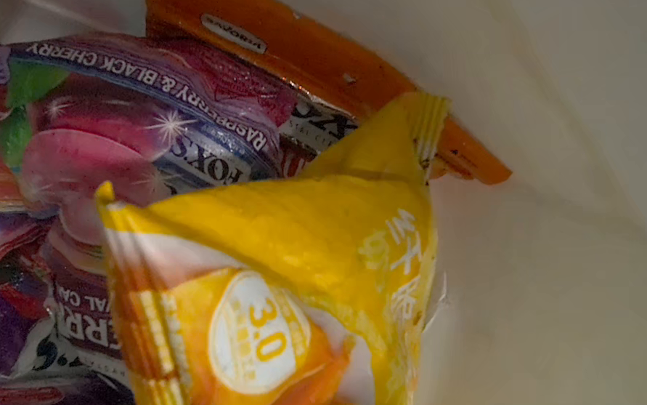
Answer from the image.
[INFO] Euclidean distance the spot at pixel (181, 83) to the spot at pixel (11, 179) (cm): 7.5
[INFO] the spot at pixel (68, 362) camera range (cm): 18.6
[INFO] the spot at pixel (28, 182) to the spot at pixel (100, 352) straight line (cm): 6.4
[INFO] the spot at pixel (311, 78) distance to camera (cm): 19.1
